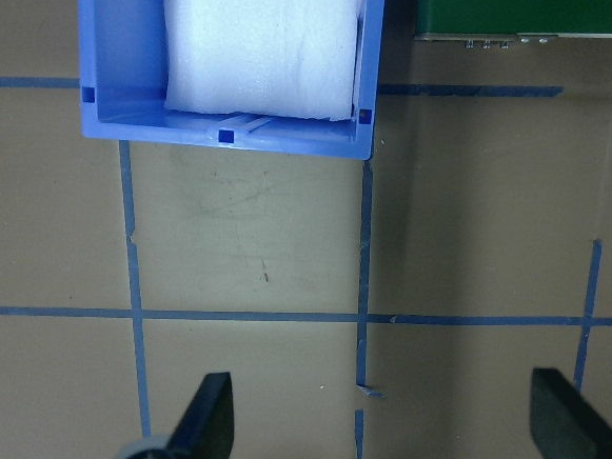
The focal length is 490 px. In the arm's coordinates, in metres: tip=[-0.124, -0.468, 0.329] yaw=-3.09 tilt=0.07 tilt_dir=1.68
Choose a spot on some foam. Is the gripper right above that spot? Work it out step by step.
Foam: pixel (260, 24)
Where the gripper would land: (352, 202)
Error right in the picture ≈ -0.078 m
Error up in the picture ≈ 0.165 m
Picture right, in the arm's axes = (cos(yaw), sin(yaw)) = (cos(-3.09), sin(-3.09)) = (-0.999, -0.052)
Picture up, in the arm's axes = (-sin(yaw), cos(yaw)) = (0.052, -0.999)
Move = error right · picture right + error up · picture up = -0.078 · (-0.999, -0.052) + 0.165 · (0.052, -0.999) = (0.087, -0.161) m
New position = tip + move = (-0.124, -0.468) + (0.087, -0.161) = (-0.037, -0.629) m
Distance to move = √(0.087² + (-0.161)²) = 0.183 m
Lined up (within 0.02 m)? 0.183 ≥ 0.02, so no
